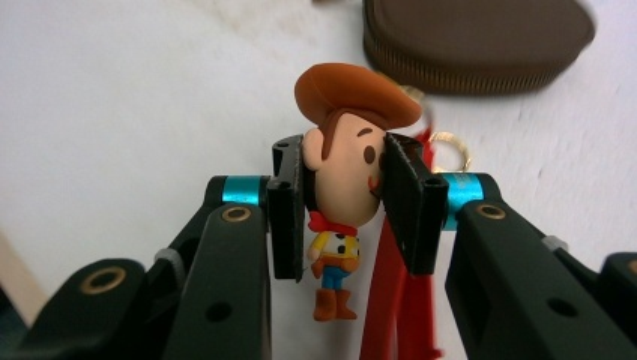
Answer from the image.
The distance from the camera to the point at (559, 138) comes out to 155mm.
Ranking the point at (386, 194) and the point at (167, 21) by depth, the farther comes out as the point at (167, 21).
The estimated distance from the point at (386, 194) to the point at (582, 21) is 145mm.
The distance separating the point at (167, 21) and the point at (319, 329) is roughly 188mm.
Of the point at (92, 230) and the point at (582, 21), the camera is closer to the point at (92, 230).
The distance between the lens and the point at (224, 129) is 151mm.
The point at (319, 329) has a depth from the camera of 109mm.
